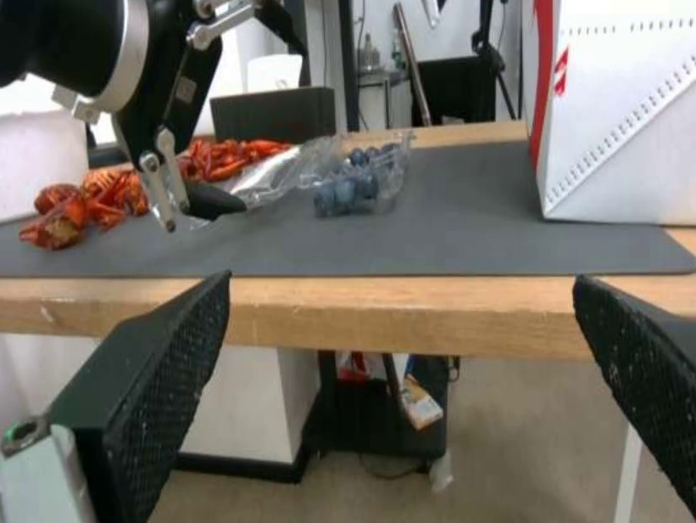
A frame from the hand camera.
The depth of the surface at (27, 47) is 0.191 m.
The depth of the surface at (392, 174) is 0.350 m.
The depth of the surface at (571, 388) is 1.384 m.
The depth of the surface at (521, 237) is 0.273 m.
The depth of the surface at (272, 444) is 1.194 m.
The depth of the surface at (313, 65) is 1.121 m.
